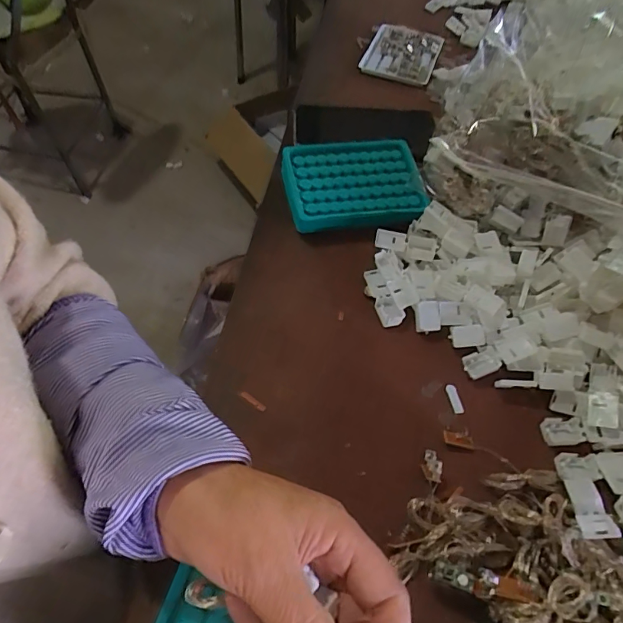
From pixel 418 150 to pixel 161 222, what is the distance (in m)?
1.14

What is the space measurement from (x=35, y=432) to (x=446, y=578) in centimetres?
23.9

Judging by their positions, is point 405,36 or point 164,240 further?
point 164,240

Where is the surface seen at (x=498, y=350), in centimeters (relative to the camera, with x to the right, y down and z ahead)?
(15.0, 3.1, 35.8)

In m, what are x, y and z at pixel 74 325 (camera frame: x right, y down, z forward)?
(-0.160, 0.010, 0.302)

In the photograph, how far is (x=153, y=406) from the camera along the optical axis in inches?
9.51

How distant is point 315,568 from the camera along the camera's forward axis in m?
0.22

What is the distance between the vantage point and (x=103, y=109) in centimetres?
163.7

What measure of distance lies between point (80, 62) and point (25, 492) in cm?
170.1

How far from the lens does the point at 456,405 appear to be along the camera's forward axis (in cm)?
34.5

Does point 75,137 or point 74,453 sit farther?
point 75,137

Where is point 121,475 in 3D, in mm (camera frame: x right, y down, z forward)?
(-91, 79, 214)

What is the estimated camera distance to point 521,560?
0.28 metres

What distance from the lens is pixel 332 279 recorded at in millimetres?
406

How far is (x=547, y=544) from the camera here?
0.29 meters

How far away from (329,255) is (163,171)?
148.2cm

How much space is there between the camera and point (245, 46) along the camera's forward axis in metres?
1.95

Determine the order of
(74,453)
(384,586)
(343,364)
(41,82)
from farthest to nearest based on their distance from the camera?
(41,82) > (343,364) > (74,453) > (384,586)

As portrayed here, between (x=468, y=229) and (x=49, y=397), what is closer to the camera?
(x=49, y=397)

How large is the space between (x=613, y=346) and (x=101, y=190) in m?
1.57

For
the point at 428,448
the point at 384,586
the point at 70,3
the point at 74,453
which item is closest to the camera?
the point at 384,586

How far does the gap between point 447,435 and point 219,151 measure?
1469mm

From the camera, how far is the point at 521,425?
34.4 cm
